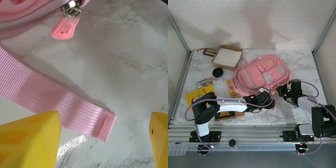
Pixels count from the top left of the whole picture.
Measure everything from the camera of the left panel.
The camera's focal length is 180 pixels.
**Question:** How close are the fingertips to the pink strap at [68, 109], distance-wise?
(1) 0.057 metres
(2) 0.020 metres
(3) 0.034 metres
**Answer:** 1

